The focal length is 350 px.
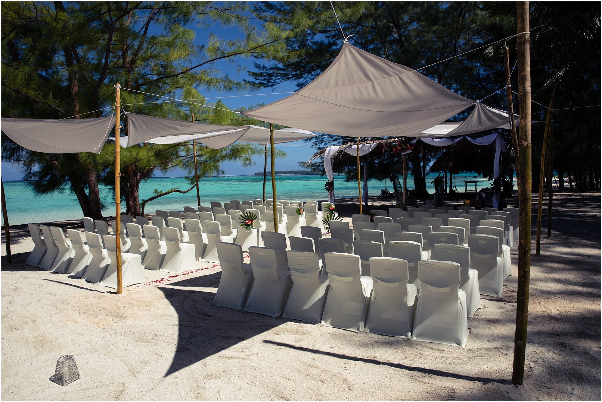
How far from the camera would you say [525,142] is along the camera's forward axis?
7.97ft

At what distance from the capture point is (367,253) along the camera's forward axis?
14.4 ft

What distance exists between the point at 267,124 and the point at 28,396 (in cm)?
817

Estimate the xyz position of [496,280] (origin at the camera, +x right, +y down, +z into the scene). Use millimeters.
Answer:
(2386, 968, 4297)

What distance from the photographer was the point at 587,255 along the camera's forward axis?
6.01 meters

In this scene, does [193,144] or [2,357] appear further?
[193,144]

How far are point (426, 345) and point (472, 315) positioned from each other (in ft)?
2.96

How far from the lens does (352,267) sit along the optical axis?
3471 mm

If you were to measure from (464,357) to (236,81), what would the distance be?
34.1 ft

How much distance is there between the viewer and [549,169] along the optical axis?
685cm

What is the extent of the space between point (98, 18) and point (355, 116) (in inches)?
299

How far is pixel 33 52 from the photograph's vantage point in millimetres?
8742

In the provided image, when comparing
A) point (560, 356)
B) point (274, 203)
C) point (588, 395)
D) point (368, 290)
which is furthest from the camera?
point (274, 203)

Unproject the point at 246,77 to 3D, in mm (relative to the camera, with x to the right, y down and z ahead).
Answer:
(-2493, -5707, 16266)

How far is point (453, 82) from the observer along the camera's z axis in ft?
50.4

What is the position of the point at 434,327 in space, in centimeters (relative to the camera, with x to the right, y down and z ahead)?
(121, 116, 321)

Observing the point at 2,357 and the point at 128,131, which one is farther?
the point at 128,131

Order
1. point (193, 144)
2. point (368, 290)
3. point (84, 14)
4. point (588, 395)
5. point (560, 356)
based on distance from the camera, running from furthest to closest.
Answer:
point (193, 144) > point (84, 14) > point (368, 290) > point (560, 356) > point (588, 395)

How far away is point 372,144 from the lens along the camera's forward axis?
1192cm

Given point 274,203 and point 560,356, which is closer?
point 560,356

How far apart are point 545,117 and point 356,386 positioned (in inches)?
548

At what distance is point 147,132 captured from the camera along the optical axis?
623 cm

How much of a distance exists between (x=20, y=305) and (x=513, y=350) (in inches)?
210
